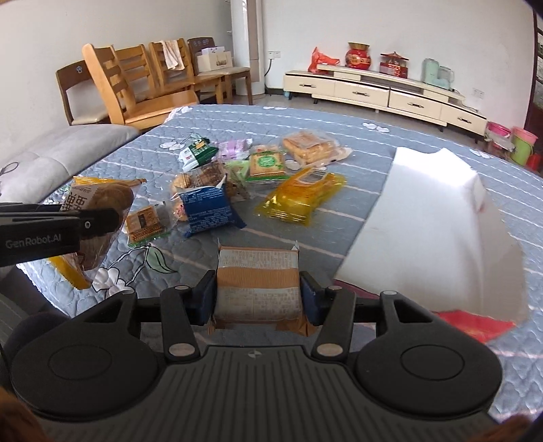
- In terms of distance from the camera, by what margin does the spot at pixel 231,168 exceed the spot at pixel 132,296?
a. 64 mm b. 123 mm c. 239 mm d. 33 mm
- c. 239 mm
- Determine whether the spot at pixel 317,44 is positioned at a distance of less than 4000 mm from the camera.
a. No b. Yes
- b. Yes
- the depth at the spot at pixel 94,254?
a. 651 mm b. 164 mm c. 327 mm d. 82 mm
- b. 164 mm
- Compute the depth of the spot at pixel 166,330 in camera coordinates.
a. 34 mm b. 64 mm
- b. 64 mm
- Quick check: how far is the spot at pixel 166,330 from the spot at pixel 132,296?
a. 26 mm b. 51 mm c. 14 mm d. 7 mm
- a. 26 mm
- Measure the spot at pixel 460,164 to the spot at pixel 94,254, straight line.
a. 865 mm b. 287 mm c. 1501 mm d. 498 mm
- d. 498 mm
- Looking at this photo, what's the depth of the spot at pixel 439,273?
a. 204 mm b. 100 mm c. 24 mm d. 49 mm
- a. 204 mm
